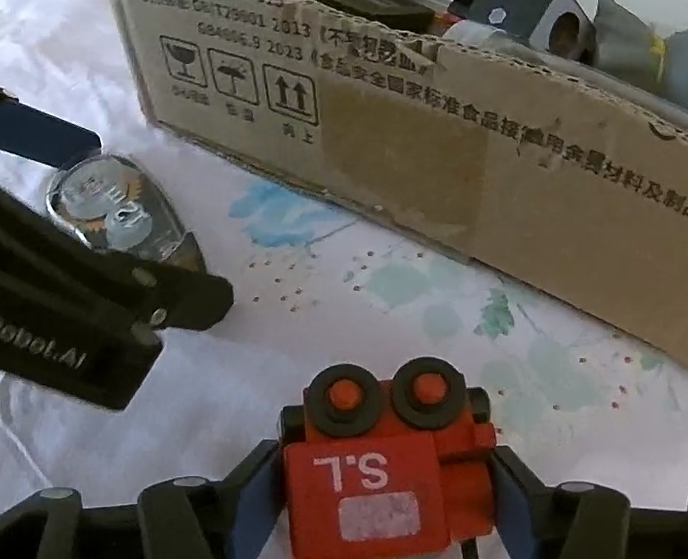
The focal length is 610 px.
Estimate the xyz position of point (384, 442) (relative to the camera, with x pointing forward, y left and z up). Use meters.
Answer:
(0.123, -0.008, -0.033)

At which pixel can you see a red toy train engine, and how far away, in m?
[385,485], 0.118 m

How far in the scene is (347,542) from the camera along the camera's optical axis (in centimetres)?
11.3

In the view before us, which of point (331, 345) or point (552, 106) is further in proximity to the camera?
point (331, 345)

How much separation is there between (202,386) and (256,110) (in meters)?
0.09

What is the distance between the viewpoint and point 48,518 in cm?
7.8

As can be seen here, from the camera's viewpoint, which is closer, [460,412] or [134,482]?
[460,412]

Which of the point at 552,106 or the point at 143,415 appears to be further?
the point at 143,415

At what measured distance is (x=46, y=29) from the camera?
0.987ft

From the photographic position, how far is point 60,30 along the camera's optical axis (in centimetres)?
29.9

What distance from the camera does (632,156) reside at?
5.14 inches

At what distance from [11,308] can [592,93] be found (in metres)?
0.13

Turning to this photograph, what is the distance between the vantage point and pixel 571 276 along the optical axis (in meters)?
0.17

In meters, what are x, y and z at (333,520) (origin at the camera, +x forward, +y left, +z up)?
(0.116, 0.003, -0.048)

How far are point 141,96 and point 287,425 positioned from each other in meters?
0.16

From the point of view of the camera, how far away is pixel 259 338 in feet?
0.61

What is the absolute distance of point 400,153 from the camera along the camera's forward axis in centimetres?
17.7

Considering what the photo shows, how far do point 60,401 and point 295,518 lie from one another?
0.10 m
